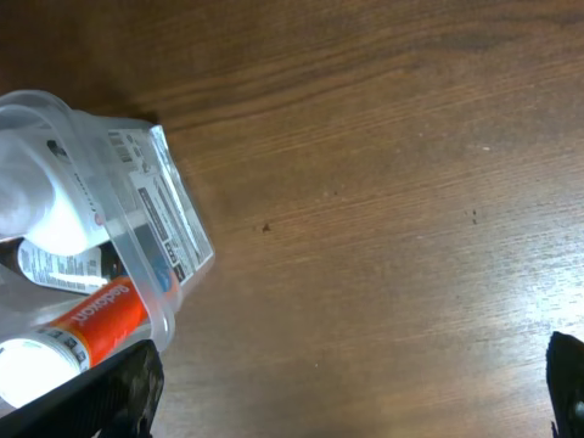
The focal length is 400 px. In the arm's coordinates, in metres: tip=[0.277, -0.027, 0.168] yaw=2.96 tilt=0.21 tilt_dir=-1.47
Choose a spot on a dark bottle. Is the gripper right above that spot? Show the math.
Dark bottle: at (80, 273)
Spot straight below the gripper: (355, 209)
Error right in the picture ≈ -0.177 m
Error up in the picture ≈ -0.038 m
Picture right, in the arm's axes = (cos(yaw), sin(yaw)) = (cos(2.96), sin(2.96)) = (-0.984, 0.181)
Picture up, in the arm's axes = (-sin(yaw), cos(yaw)) = (-0.181, -0.984)
Move = error right × picture right + error up × picture up = -0.177 × (-0.984, 0.181) + (-0.038) × (-0.181, -0.984) = (0.181, 0.005) m
Goal = tip + move = (0.277, -0.027) + (0.181, 0.005) = (0.458, -0.022) m
Distance to move = √(0.181² + 0.005²) = 0.181 m
Lined up (within 0.02 m)? 0.181 ≥ 0.02, so no
